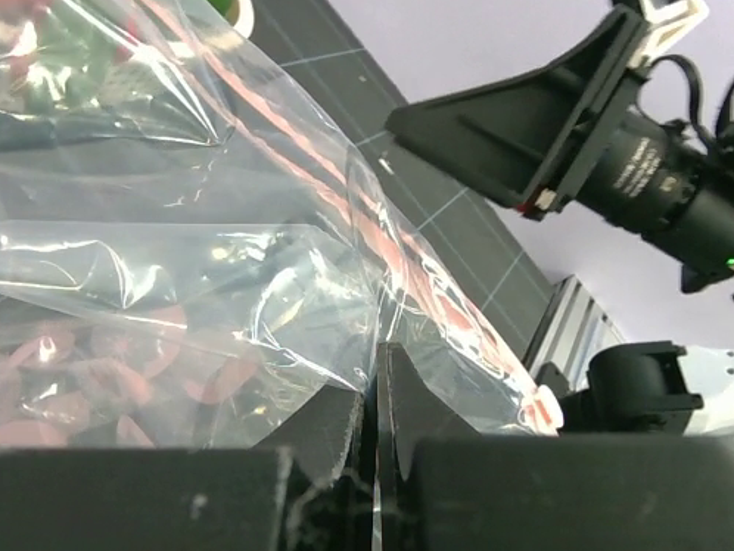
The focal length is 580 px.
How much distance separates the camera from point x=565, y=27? 65.7cm.
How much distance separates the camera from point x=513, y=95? 27.8cm.
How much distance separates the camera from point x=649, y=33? 26.5cm.
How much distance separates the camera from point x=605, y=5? 62.9cm.
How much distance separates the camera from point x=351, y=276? 18.4cm.
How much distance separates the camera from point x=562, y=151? 27.8cm.
